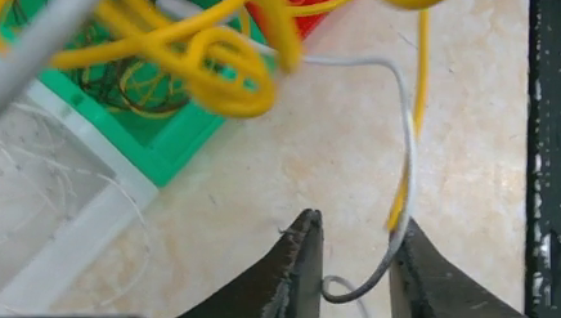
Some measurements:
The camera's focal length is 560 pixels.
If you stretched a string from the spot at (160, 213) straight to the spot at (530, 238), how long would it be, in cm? 26.9 cm
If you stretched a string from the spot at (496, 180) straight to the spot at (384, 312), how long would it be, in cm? 13.2 cm
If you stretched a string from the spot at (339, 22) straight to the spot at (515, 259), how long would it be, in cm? 22.9 cm
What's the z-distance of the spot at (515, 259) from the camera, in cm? 39.0 cm
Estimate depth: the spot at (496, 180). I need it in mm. 408 mm
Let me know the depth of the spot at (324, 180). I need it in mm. 405 mm
